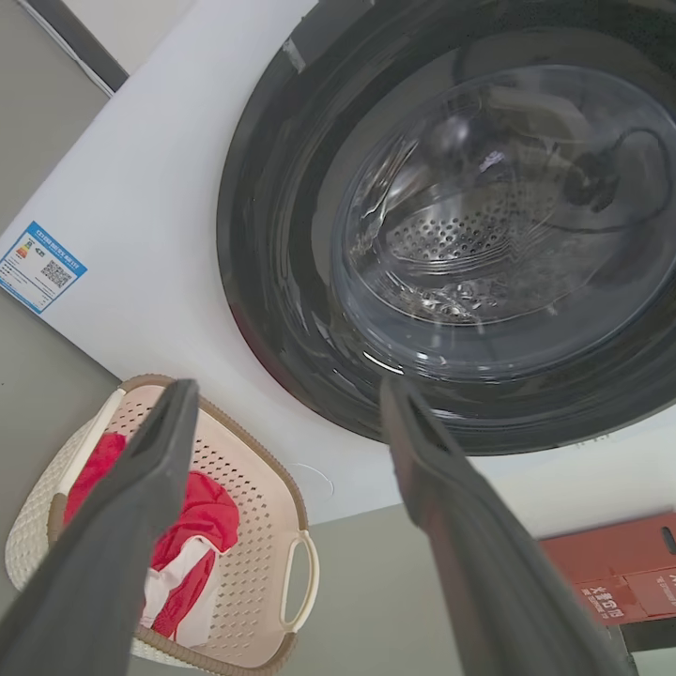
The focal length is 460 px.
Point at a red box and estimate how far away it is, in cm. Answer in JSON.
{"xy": [637, 573], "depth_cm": 123.0}
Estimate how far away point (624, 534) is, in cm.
131.9
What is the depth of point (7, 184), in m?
0.590
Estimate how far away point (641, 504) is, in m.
1.277
